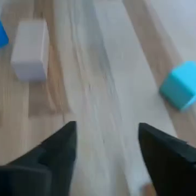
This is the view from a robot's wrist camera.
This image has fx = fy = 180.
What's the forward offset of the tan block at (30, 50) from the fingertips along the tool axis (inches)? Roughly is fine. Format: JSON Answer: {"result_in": 3}
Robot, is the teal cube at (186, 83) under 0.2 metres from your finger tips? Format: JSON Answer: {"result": true}
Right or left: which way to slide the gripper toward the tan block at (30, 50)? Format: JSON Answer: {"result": "left"}
